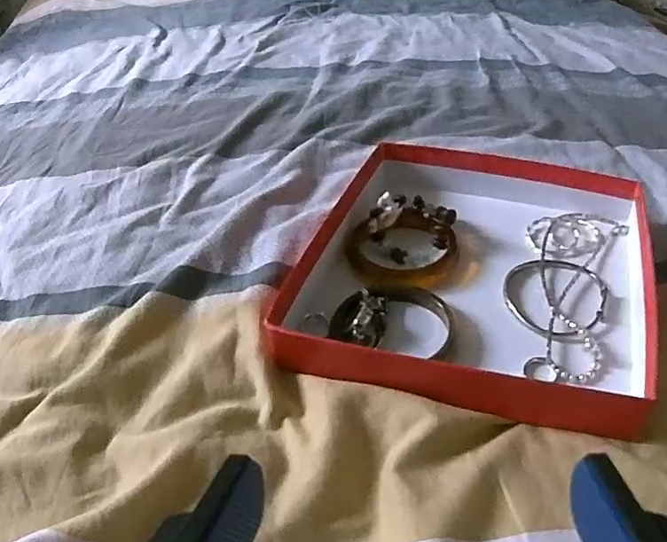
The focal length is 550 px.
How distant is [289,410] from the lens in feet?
0.932

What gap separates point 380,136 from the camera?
0.505m

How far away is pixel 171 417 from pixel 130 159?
1.060 feet

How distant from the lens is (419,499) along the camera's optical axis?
22.0 cm

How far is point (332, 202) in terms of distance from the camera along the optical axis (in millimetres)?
427

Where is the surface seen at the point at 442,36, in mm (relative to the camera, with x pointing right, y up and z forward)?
(159, 372, 791)

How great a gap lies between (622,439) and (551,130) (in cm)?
34.8

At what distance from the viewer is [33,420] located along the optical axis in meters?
0.271

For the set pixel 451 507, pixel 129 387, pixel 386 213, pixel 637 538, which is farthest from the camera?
pixel 386 213

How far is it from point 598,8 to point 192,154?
101.7cm

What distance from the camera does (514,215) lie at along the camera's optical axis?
0.392 m

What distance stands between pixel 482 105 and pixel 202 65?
0.419 metres

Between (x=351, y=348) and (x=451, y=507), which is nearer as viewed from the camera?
(x=451, y=507)

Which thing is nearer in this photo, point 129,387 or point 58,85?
point 129,387

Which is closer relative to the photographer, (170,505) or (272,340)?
(170,505)

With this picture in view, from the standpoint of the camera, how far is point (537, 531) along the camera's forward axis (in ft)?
0.656

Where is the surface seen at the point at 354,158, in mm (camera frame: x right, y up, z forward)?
(17, 100, 477)

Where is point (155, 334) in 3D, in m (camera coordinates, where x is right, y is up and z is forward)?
(-0.109, -0.037, 0.319)

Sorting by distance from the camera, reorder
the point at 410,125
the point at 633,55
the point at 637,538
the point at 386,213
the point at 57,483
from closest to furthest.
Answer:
1. the point at 637,538
2. the point at 57,483
3. the point at 386,213
4. the point at 410,125
5. the point at 633,55

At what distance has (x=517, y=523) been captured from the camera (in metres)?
0.206

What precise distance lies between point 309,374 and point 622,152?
0.374m

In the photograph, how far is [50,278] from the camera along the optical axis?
380 mm

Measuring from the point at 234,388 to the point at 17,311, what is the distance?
196mm
